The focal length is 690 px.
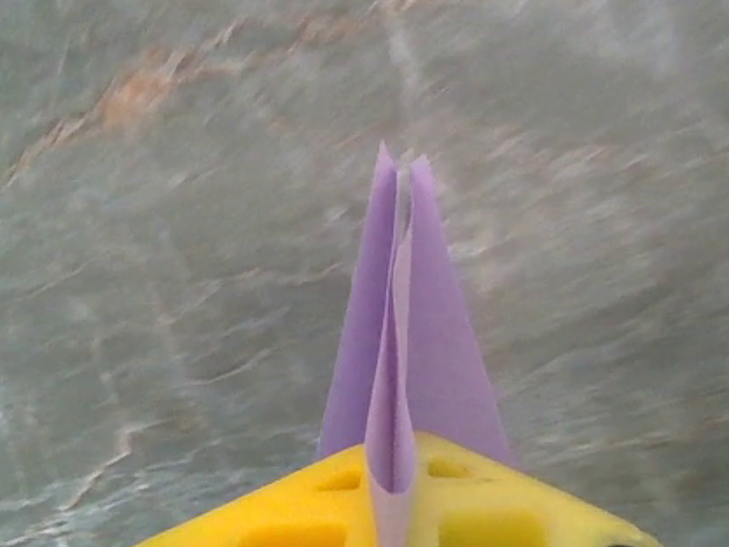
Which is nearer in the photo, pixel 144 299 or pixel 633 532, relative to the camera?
pixel 633 532

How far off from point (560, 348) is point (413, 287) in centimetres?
3.8

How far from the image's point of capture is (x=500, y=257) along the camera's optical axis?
0.161 meters

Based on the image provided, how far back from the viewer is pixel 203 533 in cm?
6.9

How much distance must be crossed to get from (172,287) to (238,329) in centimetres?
1.7

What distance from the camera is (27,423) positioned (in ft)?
0.482

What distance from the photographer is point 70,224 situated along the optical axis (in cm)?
14.9

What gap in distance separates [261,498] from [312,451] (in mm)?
80

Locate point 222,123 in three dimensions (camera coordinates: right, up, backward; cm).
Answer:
(-3.2, 3.4, -15.4)

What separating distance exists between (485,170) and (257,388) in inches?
2.84

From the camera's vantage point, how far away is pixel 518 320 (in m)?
0.161

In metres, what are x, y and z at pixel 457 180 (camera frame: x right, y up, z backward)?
(0.022, 0.022, -0.160)

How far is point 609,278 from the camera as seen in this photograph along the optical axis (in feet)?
0.540

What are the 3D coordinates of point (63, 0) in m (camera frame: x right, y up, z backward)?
(-0.066, 0.060, -0.150)

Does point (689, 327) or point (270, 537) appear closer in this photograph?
point (270, 537)

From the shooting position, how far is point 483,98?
0.531 ft

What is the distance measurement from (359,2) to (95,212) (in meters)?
0.077

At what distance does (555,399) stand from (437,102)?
0.247 ft

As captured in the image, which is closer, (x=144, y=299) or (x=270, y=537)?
(x=270, y=537)

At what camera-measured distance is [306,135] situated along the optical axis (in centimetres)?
15.6

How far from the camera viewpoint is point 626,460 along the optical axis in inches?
6.45

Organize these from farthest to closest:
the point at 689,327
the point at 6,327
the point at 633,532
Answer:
the point at 689,327 > the point at 6,327 > the point at 633,532

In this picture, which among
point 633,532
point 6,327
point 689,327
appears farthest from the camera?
point 689,327
